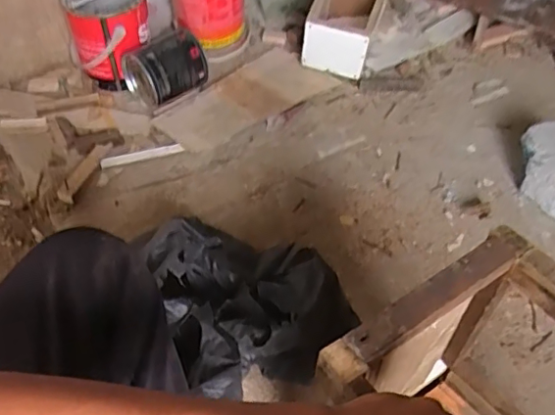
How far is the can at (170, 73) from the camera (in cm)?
105.4
